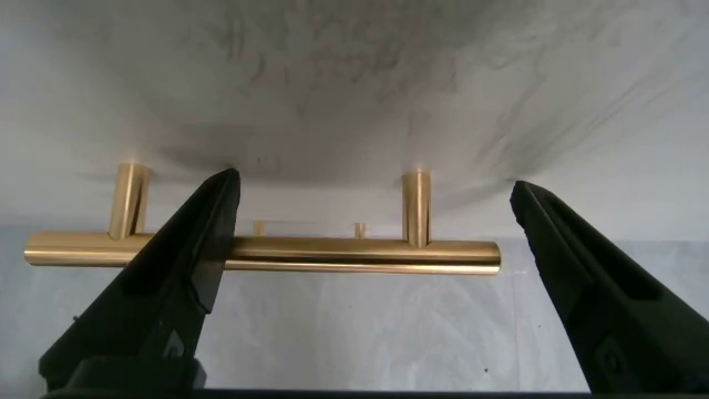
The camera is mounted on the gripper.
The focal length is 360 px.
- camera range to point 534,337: 56 centimetres
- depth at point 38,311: 50 centimetres
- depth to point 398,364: 53 centimetres
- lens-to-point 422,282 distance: 56 centimetres
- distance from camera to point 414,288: 56 centimetres
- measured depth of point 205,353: 51 centimetres
